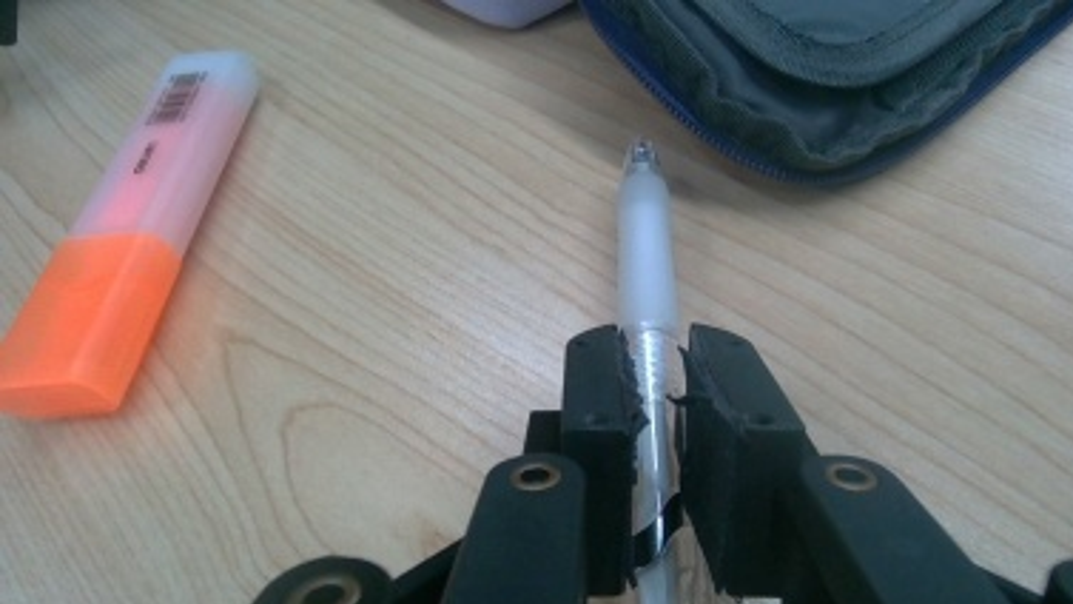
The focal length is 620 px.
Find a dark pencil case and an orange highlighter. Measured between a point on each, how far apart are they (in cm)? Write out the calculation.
Dark pencil case: pixel (818, 84), depth ≈ 14.1 cm
Orange highlighter: pixel (72, 349), depth ≈ 12.1 cm
Gap across the image ≈ 16.5 cm
Depth gap = 14.1 - 12.1 = 2.0 cm
Distance = sqrt(gap across the image^2 + depth gap^2) = sqrt(16.5^2 + 2.0^2) = 16.6 cm
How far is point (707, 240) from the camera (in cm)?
14.6
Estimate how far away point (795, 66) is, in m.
0.140
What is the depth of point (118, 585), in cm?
11.0
